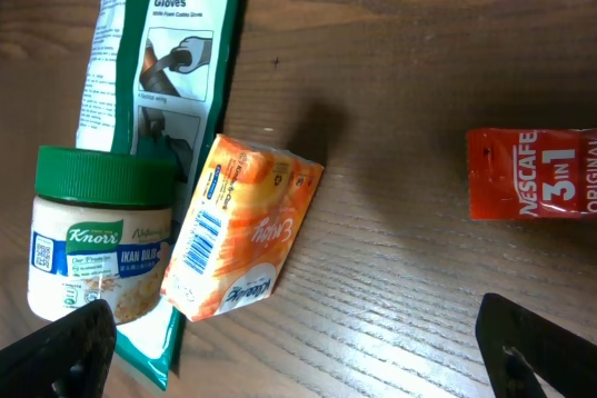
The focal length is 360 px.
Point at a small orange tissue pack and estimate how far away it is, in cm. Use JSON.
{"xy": [259, 181], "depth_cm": 13.5}
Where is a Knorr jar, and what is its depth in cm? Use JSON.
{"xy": [100, 228], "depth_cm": 16.5}
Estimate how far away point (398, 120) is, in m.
0.155
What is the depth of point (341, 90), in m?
0.169
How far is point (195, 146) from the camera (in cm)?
20.5
